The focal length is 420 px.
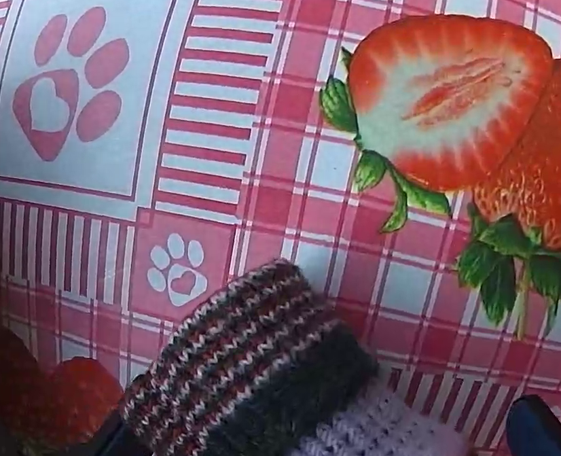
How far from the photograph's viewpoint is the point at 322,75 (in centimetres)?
10.1

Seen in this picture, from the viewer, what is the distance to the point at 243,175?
0.106 m

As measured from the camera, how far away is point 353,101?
10.0 cm

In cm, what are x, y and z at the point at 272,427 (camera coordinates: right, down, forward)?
(-0.2, 3.4, 6.6)

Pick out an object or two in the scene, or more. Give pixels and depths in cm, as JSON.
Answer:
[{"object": "knitted bootie", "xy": [301, 455], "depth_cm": 6.4}]

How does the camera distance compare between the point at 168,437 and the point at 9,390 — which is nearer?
the point at 168,437

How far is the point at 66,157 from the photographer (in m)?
0.112

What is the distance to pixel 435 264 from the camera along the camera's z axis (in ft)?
0.337

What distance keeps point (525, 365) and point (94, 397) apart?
13.8 centimetres

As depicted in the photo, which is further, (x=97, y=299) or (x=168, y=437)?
(x=97, y=299)

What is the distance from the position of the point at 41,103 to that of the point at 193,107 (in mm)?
53

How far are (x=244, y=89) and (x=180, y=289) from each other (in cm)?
5.6

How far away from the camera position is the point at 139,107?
0.108 m

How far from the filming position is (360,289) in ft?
0.349

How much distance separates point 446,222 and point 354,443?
6.2 centimetres

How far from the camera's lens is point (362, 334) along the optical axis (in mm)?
108

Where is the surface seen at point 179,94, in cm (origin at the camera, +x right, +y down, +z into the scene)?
(-2.7, -3.6, 10.6)

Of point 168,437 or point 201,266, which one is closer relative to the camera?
point 168,437
